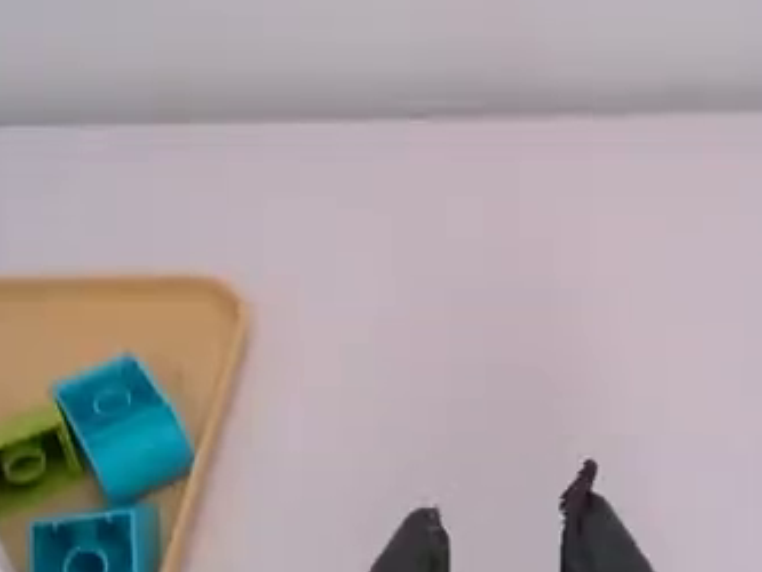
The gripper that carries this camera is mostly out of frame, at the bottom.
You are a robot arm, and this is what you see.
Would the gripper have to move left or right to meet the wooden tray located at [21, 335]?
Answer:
left
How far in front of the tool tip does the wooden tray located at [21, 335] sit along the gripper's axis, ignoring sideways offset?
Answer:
10 inches
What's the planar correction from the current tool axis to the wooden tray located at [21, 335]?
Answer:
8 inches to the left, then 6 inches down
